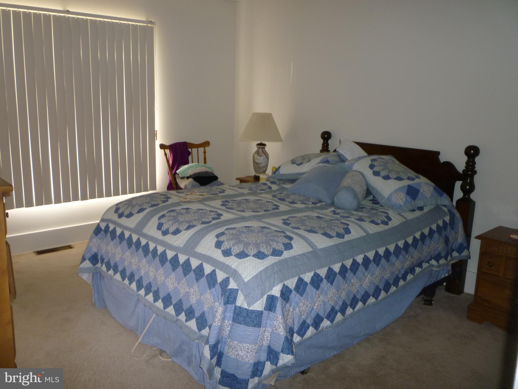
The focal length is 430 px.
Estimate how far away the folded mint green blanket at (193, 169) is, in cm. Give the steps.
Edge pixels: (176, 173), (210, 166)
Real size: about 33.2 cm
Size in pixels = sqrt((210 - 176)^2 + (173 - 166)^2) = 35 px
Distance = focal length * real size / size in pixels = 430 * 33.2 / 35 = 407.9 cm
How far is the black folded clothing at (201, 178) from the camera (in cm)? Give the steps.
Edge pixels: (188, 177), (218, 178)
Real size: about 26.3 cm
Size in pixels = sqrt((218 - 188)^2 + (178 - 177)^2) = 30 px
Distance = focal length * real size / size in pixels = 430 * 26.3 / 30 = 377.0 cm
